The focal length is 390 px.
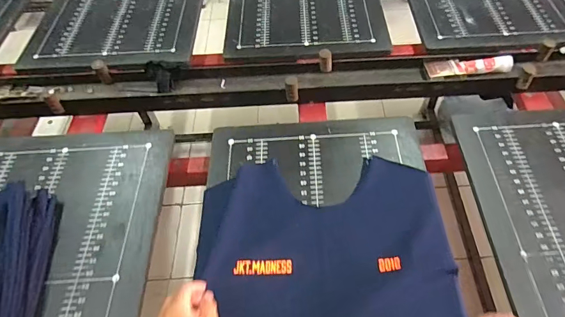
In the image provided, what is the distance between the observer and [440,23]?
0.94 metres

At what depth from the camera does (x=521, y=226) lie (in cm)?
63.7

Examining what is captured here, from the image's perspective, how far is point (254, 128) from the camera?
0.79m

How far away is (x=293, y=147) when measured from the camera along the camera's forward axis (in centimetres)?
76.4

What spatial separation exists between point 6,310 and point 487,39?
106.0cm

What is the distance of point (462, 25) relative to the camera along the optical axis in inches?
36.92

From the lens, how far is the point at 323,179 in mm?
723

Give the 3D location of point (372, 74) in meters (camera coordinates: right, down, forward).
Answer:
(0.208, -0.193, 0.870)

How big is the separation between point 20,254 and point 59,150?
23.8 cm

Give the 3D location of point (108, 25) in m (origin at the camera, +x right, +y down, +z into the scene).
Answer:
(-0.451, -0.353, 1.047)

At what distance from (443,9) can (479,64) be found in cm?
23.7

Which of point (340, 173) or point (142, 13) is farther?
point (142, 13)

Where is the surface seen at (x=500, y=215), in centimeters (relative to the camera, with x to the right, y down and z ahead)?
(37.3, 9.8, 65.2)

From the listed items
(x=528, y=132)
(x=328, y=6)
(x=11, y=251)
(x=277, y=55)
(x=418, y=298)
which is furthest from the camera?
(x=328, y=6)

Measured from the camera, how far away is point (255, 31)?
97.5 centimetres

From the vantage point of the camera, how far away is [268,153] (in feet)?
2.50

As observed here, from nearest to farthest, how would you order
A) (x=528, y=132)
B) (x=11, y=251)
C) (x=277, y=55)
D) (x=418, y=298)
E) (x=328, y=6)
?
(x=418, y=298) < (x=11, y=251) < (x=528, y=132) < (x=277, y=55) < (x=328, y=6)

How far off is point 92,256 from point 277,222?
304 mm

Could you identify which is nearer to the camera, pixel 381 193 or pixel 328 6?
pixel 381 193

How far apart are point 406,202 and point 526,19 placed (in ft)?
2.18

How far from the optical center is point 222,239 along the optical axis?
2.189ft

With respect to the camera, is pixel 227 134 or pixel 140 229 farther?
pixel 227 134

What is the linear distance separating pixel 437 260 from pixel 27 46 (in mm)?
1083
